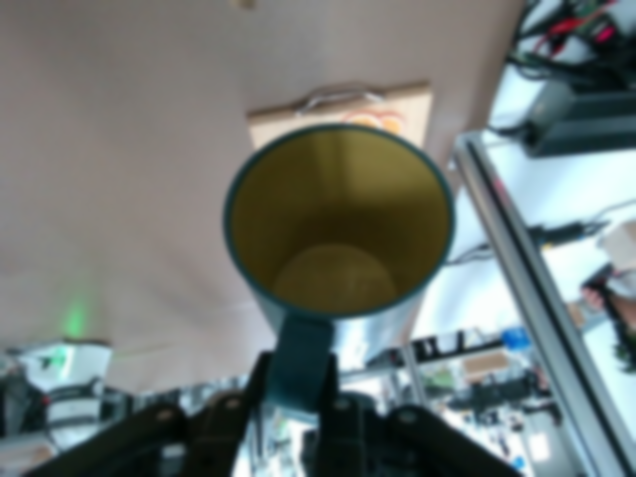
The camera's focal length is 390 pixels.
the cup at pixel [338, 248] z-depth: 8.9 in
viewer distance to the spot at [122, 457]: 3.7 in
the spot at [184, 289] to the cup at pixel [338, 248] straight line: 28.5 in
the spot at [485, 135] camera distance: 23.6 in
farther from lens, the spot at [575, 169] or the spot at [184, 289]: the spot at [184, 289]
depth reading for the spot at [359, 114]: 19.5 in
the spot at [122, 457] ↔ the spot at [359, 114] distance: 18.4 in
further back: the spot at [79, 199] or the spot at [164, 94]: the spot at [79, 199]
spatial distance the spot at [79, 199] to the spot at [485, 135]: 24.5 in
